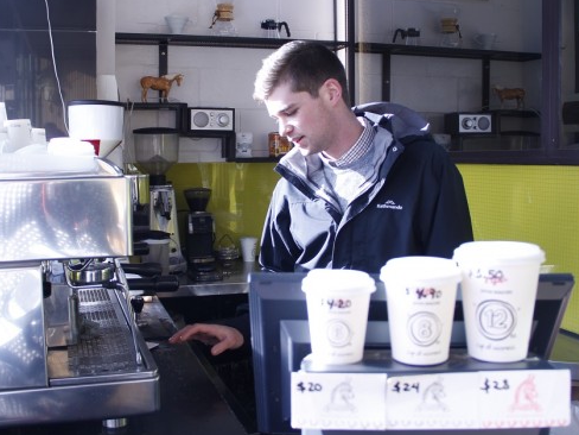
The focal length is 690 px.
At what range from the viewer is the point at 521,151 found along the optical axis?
2.64m

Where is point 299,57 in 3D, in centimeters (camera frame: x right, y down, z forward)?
(3, -46, 195)

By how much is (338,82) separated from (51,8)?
1.71 meters

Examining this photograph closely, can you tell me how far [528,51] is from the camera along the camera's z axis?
392 centimetres

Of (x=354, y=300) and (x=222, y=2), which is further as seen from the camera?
(x=222, y=2)

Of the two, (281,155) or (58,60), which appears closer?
(58,60)

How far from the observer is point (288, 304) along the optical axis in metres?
0.87

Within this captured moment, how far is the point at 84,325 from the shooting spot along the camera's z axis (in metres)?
1.63

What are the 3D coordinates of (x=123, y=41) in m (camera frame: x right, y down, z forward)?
(-0.94, -1.00, 3.82)

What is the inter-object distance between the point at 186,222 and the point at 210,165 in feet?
1.34

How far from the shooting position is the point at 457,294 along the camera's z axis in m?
0.82

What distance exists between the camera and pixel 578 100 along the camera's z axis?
252cm

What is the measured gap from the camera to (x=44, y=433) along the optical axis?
4.35ft

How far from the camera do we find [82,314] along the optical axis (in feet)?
5.70

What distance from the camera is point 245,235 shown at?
4.20 meters

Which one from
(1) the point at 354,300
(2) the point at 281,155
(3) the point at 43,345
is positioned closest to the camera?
(1) the point at 354,300

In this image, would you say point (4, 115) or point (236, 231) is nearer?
point (4, 115)

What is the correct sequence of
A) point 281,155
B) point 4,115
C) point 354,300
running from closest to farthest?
point 354,300
point 4,115
point 281,155

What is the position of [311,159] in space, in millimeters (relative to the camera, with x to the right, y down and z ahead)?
(64, -169, 2016)

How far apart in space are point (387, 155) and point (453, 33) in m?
2.55

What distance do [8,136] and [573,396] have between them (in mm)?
1789

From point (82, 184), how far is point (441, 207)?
1.03 meters

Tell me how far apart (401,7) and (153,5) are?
150 cm
